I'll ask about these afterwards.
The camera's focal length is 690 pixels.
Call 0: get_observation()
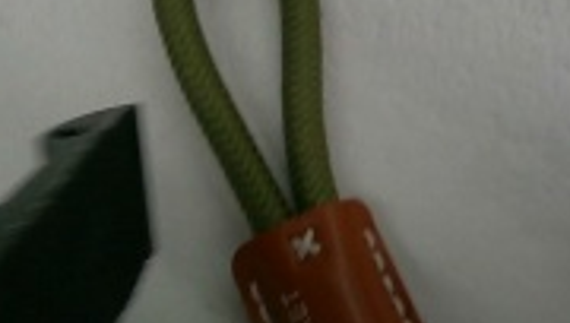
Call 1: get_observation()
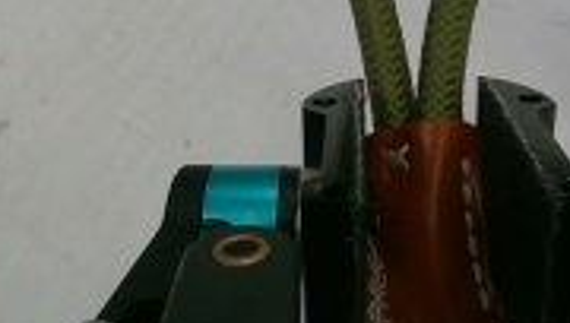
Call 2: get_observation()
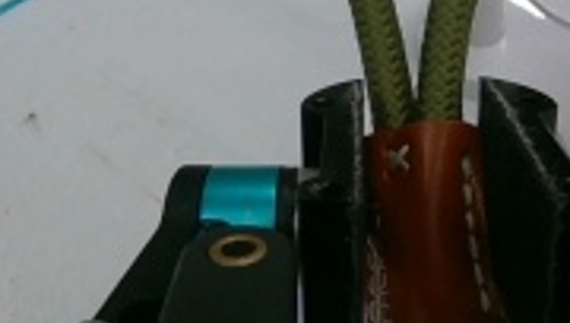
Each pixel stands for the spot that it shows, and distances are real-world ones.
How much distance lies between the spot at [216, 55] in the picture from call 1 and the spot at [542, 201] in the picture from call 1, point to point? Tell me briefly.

roughly 8.0 inches

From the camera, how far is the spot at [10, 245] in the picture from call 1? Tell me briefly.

Maybe 10.2 inches.

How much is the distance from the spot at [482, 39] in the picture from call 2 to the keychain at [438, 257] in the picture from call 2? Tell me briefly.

Straight line: 8.7 inches.

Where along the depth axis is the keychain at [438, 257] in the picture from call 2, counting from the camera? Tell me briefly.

Looks like 3.5 inches.

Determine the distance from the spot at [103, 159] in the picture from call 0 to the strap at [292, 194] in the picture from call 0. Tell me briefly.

Best guess: 1.7 inches.

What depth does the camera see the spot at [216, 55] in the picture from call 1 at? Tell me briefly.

The depth is 10.4 inches.

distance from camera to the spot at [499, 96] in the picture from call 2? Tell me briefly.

Close to 3.5 inches.

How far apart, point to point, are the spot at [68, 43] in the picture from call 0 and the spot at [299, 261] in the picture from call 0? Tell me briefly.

Roughly 2.7 inches.

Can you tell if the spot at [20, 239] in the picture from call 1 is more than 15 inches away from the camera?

Nope

